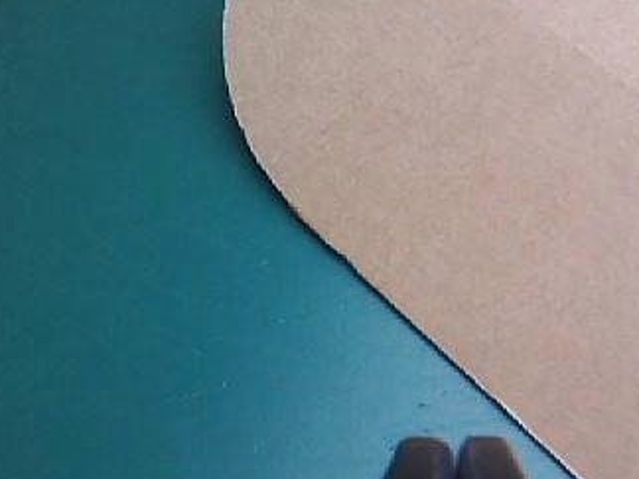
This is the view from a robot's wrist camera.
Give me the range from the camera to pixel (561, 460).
0.268 m

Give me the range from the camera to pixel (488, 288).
0.301 m

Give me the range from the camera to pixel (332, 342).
0.297 m

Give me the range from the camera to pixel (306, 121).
0.345 m

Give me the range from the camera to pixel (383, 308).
0.302 m

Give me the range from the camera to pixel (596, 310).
0.293 m

